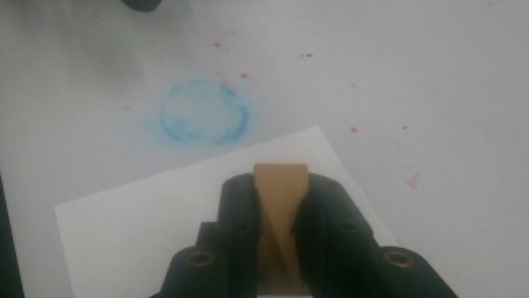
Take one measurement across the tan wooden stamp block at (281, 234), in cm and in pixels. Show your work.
Physical size ≈ 3.5 cm
Opposite edges: (281, 164), (281, 295)
Apparent size = 295 - 164 = 131 px
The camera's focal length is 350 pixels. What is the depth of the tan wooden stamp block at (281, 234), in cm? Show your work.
Distance = focal length · physical size / apparent size = 350 · 3.5 / 131 = 9.4 cm
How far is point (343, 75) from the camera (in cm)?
21.9
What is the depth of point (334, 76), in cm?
21.7
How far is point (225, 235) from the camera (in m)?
0.076
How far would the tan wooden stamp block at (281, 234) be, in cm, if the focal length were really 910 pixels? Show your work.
Distance = focal length · physical size / apparent size = 910 · 3.5 / 131 = 24.3 cm
